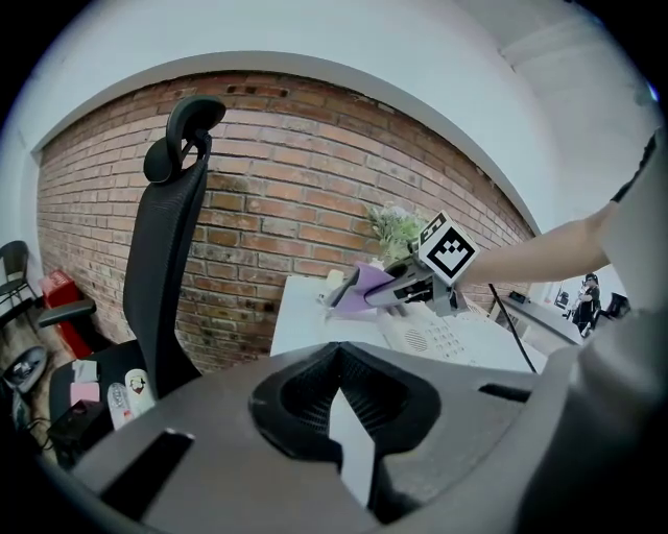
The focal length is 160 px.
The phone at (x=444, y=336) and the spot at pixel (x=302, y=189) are 54.8 centimetres apart.
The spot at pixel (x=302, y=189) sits 47.3 centimetres from the camera.
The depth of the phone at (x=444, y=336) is 26.5 centimetres.
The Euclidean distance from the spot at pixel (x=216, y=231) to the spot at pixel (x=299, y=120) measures 45.7 centimetres.
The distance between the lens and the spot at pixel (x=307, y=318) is 32.4 centimetres.
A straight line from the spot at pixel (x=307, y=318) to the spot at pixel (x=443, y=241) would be 28.5 centimetres long.
